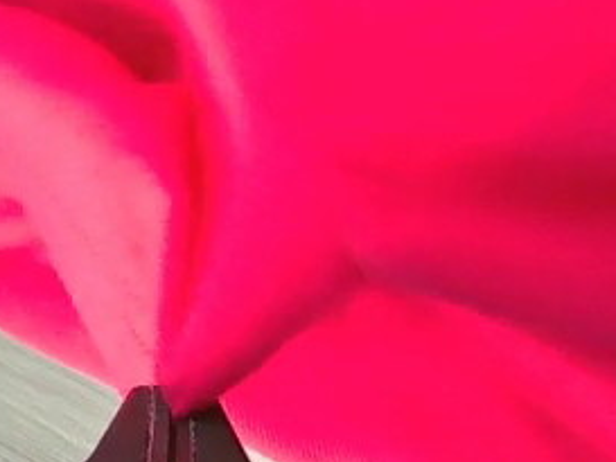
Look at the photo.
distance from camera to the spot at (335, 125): 148 millimetres
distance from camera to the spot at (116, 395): 250 millimetres
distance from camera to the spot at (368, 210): 147 millimetres
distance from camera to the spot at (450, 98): 137 millimetres
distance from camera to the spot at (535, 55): 130 millimetres
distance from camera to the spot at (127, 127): 174 millimetres
